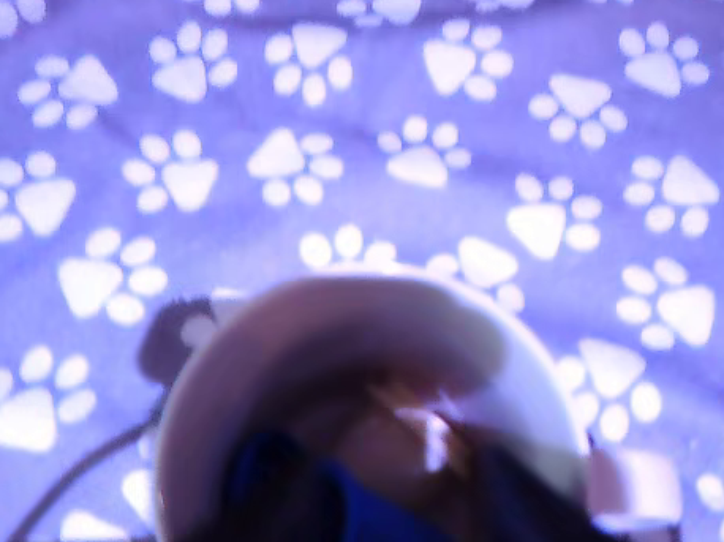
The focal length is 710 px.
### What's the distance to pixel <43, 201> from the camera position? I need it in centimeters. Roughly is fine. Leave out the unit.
24

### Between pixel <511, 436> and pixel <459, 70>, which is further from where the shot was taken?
pixel <459, 70>

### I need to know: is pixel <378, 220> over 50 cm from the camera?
No

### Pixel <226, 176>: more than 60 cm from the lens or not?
No

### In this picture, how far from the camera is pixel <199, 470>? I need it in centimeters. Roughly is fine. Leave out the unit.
14

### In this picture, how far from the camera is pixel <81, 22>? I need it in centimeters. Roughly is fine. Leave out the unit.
26

